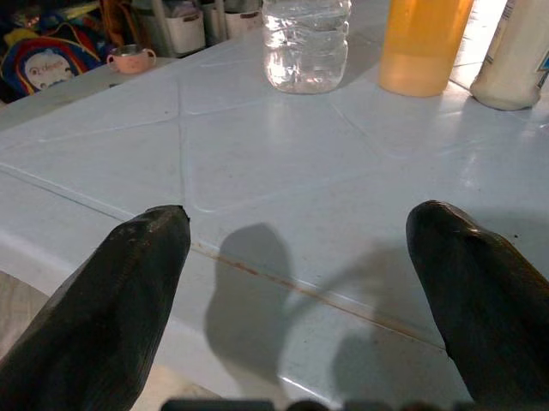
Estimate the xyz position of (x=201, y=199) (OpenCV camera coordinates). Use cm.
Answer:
(-3.5, -0.3, 16.2)

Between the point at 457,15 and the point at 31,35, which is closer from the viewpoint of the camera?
the point at 457,15

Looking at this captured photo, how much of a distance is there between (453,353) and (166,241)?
72mm

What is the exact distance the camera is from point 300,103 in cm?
25.2

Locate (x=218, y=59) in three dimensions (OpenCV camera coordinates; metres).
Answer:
(-0.058, -0.145, 0.344)

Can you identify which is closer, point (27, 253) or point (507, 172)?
point (27, 253)

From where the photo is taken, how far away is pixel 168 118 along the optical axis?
0.765 ft

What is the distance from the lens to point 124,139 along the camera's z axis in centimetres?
21.1

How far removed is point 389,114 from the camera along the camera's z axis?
0.235m

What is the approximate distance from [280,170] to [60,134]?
5.74 inches

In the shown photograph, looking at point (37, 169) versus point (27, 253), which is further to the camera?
point (37, 169)

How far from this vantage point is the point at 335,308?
0.118 metres

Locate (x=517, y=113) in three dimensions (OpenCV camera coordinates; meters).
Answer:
(0.162, -0.062, 0.233)

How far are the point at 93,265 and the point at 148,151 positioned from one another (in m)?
0.143

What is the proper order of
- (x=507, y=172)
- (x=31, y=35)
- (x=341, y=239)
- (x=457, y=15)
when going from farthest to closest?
1. (x=31, y=35)
2. (x=457, y=15)
3. (x=507, y=172)
4. (x=341, y=239)

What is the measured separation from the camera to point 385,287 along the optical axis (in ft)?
0.403

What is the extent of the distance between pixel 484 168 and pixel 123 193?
0.182 metres

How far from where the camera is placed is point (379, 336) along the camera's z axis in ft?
0.361

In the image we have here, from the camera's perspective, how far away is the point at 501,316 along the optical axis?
2.52 inches

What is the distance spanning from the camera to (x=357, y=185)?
0.169 metres

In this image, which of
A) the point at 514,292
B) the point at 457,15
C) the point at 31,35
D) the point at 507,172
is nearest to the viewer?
the point at 514,292

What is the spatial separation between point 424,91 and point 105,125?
22.3cm

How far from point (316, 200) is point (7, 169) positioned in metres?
0.167
